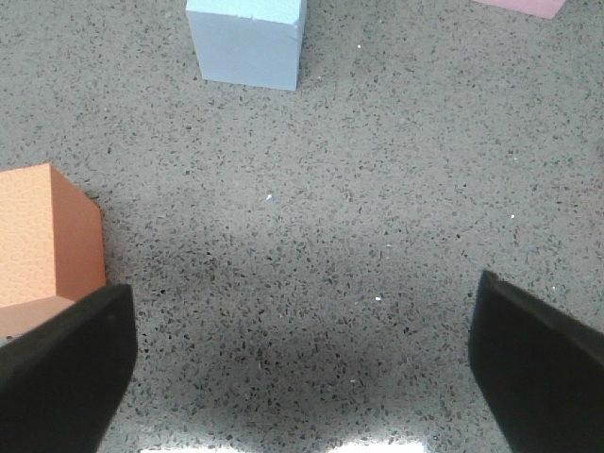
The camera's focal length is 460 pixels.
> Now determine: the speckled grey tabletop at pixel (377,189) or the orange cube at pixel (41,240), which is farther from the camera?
The speckled grey tabletop.
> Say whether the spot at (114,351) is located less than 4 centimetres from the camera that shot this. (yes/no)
No.
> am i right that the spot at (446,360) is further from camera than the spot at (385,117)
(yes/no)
No.
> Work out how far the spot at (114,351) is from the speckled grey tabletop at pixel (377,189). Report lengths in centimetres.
20.6 centimetres.
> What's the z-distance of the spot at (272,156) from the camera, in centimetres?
27.9 centimetres.
